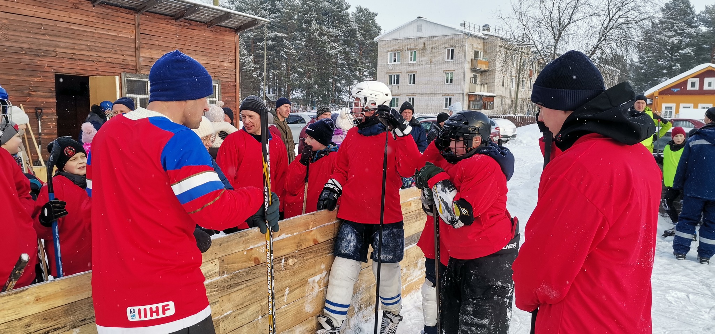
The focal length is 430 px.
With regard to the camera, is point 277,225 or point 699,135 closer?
point 277,225

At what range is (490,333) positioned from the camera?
2977mm

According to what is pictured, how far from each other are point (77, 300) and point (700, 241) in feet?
24.9

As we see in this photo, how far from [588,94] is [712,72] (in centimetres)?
4439

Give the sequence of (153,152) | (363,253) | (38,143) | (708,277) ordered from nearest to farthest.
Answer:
(153,152) → (363,253) → (708,277) → (38,143)

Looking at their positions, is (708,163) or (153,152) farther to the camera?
(708,163)

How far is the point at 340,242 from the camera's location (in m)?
3.79

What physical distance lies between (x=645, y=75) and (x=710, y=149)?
49303 mm

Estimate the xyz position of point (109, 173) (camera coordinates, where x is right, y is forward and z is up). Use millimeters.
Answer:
(-1091, 1890, -28)

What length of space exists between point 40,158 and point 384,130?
24.1 feet

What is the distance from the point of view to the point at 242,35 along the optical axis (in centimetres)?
4369

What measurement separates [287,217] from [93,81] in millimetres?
7664

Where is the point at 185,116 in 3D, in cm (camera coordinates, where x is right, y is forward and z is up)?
(-84, 210, 25)

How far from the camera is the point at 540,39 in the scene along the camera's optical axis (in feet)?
73.9

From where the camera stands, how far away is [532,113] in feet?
128

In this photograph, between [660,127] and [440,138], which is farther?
[660,127]

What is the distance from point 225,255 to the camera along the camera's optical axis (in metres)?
2.83

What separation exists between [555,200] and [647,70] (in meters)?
55.5

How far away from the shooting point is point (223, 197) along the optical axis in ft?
6.46

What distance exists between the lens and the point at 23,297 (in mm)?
1929

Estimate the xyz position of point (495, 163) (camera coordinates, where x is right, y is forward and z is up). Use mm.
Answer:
(984, 3061, 24)

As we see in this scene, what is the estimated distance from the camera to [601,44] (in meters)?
21.3

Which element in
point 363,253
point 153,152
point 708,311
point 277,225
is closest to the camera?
point 153,152
